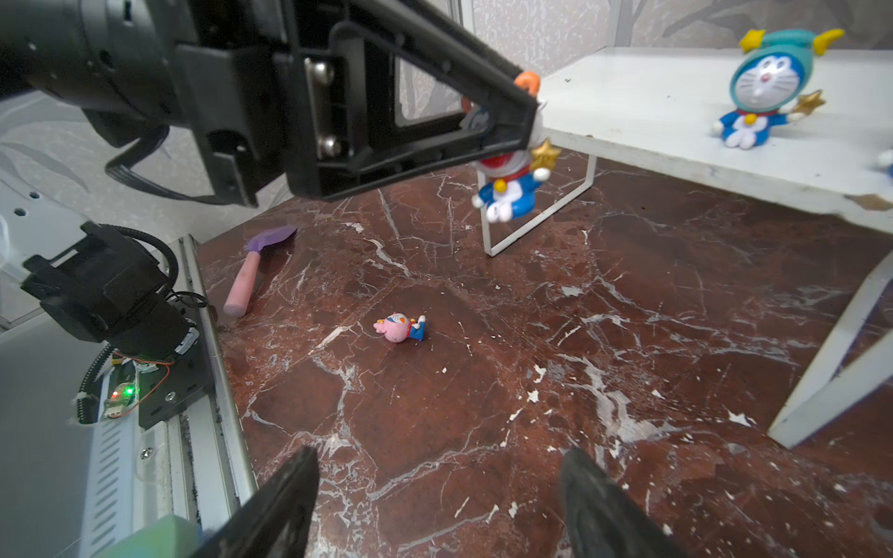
> Sweeping a sheet leftward across the whole view, which ends up covered last: the teal yellow-horned plastic figurine located at <770, 78> or the pink figurine located at <398, 328>?
The pink figurine
> To keep the teal yellow-horned plastic figurine located at <770, 78> in view, which half of the photo should you cover, the left or right?
Left
> With y growing downward, would a filter keeping objects whose y is greater than the y of the teal yellow-horned plastic figurine located at <770, 78> keep the pink figurine located at <398, 328>?
Yes
> A rope from the camera is just long enough to reach the teal yellow-horned plastic figurine located at <770, 78>. Would it reach the pink figurine located at <398, 328> too?
No
> With y pointing up, when moving the mouse from the pink figurine located at <398, 328> to the teal yellow-horned plastic figurine located at <770, 78>, is the vertical offset positive or negative?
Positive
